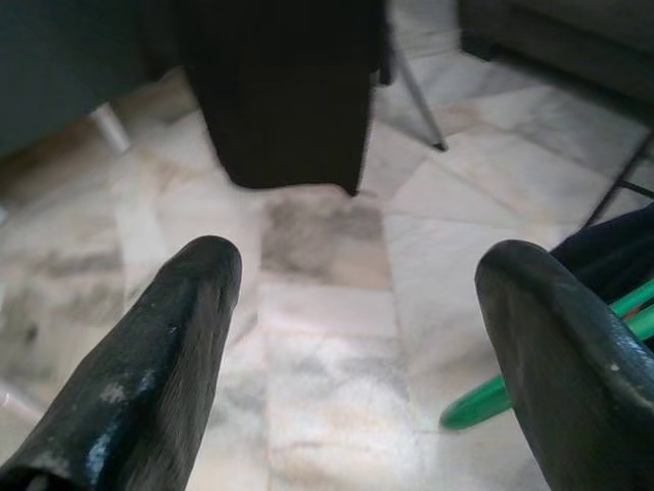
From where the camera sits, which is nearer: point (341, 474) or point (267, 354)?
point (341, 474)

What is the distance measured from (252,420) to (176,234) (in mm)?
526

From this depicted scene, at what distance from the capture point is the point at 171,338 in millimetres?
62

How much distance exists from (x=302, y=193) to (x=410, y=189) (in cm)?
29.0

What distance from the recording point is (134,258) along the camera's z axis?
3.413 feet

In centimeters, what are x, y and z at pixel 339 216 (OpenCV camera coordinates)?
(3.7, -8.4, 106.1)

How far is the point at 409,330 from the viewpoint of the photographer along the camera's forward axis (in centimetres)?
87.6

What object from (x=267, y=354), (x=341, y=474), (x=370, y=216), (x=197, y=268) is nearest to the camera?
(x=197, y=268)

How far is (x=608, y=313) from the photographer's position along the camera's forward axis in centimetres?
6.7

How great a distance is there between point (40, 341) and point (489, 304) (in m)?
1.095

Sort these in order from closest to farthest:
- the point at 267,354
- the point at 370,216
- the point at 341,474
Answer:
the point at 341,474
the point at 267,354
the point at 370,216

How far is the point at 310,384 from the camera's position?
83.1 cm

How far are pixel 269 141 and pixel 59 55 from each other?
54.2cm

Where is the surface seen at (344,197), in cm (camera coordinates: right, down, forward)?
(5.2, -13.6, 109.5)

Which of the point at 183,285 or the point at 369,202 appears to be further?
the point at 369,202

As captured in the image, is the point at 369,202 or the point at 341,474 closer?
the point at 341,474

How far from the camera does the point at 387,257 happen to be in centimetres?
97.8

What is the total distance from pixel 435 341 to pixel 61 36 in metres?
1.080

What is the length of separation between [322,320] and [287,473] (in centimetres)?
30.4

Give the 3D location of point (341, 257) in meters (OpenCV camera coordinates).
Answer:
(0.039, 0.021, 0.989)

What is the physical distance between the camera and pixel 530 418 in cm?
7.7

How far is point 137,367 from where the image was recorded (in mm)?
56

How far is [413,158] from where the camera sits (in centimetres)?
116.4
